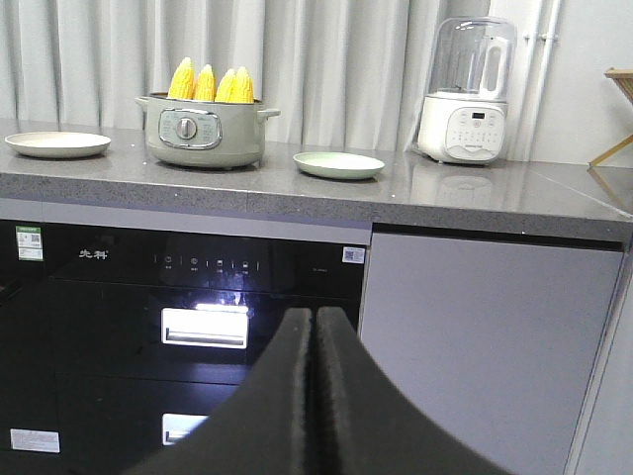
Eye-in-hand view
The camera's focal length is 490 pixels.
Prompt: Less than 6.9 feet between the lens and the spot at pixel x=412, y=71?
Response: yes

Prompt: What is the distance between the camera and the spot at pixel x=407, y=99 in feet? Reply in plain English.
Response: The spot at pixel x=407, y=99 lies at roughly 4.7 feet from the camera.

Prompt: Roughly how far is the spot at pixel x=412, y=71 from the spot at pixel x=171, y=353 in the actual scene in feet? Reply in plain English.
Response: From the spot at pixel x=412, y=71 to the spot at pixel x=171, y=353 it is 3.2 feet.

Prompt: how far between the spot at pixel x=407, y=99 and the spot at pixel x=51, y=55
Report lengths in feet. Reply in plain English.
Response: The distance of the spot at pixel x=407, y=99 from the spot at pixel x=51, y=55 is about 3.4 feet.

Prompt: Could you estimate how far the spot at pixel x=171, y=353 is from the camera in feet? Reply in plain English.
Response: The scene depth at the spot at pixel x=171, y=353 is 3.2 feet.

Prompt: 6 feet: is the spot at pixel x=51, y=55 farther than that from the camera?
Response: no

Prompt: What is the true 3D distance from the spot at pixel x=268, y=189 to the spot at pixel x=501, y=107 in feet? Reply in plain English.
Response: Between the spot at pixel x=268, y=189 and the spot at pixel x=501, y=107, the distance is 2.3 feet.

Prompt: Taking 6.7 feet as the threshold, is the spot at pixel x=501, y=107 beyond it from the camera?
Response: no

